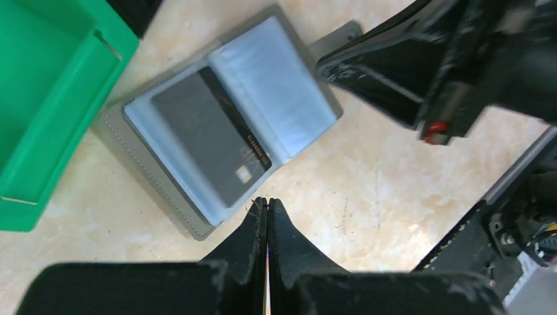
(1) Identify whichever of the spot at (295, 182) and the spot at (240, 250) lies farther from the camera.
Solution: The spot at (295, 182)
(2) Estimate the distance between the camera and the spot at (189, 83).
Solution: 213 mm
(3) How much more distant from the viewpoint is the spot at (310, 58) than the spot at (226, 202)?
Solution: 50 mm
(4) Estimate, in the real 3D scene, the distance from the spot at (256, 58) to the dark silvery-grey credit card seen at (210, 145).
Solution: 71 mm
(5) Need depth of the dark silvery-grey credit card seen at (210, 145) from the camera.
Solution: 214 mm
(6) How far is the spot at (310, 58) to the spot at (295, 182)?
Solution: 101 mm
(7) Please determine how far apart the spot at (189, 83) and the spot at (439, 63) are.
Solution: 149 mm
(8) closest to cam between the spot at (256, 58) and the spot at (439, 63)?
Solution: The spot at (439, 63)
